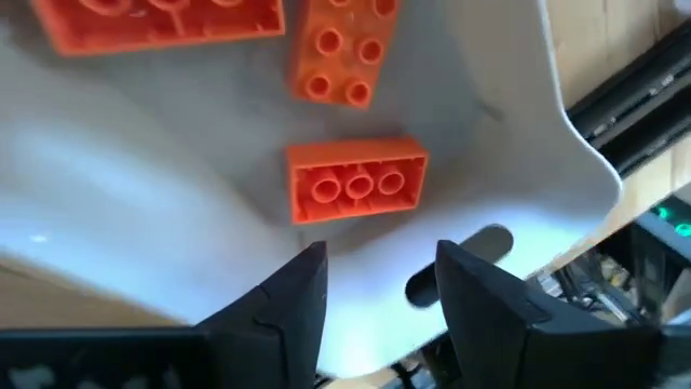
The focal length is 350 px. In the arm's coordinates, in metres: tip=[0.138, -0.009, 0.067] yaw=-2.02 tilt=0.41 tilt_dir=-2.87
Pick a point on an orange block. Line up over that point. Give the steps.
Orange block: at (353, 177)
Going straight down, the gripper lands at: (337, 153)
Offset right in the image ~ 0.006 m
Offset up in the image ~ -0.009 m
Image right, in the arm's axes = (cos(yaw), sin(yaw)) = (cos(-2.02), sin(-2.02)) = (-0.434, -0.901)
Image up, in the arm's axes = (-sin(yaw), cos(yaw)) = (0.901, -0.434)
Move = offset right * image right + offset up * image up = 0.006 * (-0.434, -0.901) + (-0.009) * (0.901, -0.434) = (-0.011, -0.002) m
Target = tip + move = (0.138, -0.009) + (-0.011, -0.002) = (0.127, -0.011) m
Distance to move = sqrt((-0.011)**2 + (-0.002)**2) = 0.011 m
Lined up before moving (within 0.02 m)? 0.011 < 0.02, so yes
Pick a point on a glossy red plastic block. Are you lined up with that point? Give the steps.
Glossy red plastic block: at (92, 27)
Going straight down, the gripper lands at: (337, 153)
Offset right in the image ~ -0.073 m
Offset up in the image ~ 0.059 m
Image right, in the arm's axes = (cos(yaw), sin(yaw)) = (cos(-2.02), sin(-2.02)) = (-0.434, -0.901)
Image up, in the arm's axes = (-sin(yaw), cos(yaw)) = (0.901, -0.434)
Move = offset right * image right + offset up * image up = -0.073 * (-0.434, -0.901) + 0.059 * (0.901, -0.434) = (0.085, 0.040) m
Target = tip + move = (0.138, -0.009) + (0.085, 0.040) = (0.223, 0.031) m
Distance to move = sqrt(0.085**2 + 0.040**2) = 0.094 m
Lined up (within 0.02 m)? 0.094 >= 0.02, so no
